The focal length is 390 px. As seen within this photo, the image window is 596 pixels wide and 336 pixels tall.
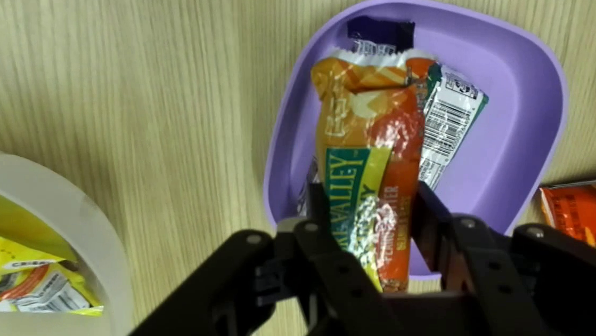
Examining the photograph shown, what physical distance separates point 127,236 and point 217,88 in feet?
0.436

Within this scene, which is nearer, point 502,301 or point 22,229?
point 502,301

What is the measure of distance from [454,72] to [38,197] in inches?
9.82

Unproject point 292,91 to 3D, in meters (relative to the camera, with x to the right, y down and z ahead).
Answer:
(-0.003, -0.046, 0.232)

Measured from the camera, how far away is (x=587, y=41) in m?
0.263

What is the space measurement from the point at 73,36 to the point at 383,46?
18.7 cm

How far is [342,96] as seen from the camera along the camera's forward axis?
141 mm

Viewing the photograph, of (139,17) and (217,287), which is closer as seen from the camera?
(217,287)

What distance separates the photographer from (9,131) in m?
0.254

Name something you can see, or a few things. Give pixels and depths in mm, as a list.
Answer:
- green-and-white bar (450, 121): 244 mm
- purple tray (500, 138): 284 mm

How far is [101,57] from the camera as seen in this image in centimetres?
24.2

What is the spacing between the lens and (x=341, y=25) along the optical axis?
9.01 inches

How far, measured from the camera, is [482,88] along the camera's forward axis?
0.268 metres

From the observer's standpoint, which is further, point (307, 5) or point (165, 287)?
point (165, 287)

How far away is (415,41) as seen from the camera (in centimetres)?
25.2

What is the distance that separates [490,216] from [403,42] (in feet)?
0.490

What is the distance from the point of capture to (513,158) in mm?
282

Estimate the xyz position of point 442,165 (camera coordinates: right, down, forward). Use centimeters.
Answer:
(9.4, -0.2, 25.4)
